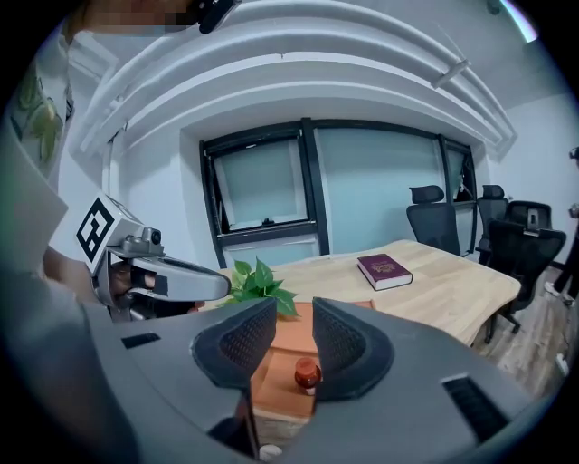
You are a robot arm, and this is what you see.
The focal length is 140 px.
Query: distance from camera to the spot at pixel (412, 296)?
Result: 34.1 centimetres.
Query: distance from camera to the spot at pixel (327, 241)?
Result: 109.3 centimetres.
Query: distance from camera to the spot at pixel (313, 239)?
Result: 117.5 centimetres.
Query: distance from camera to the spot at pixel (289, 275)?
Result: 67.6 centimetres.
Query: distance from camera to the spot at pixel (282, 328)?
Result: 27.7 centimetres.
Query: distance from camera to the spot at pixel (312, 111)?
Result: 84.5 centimetres.
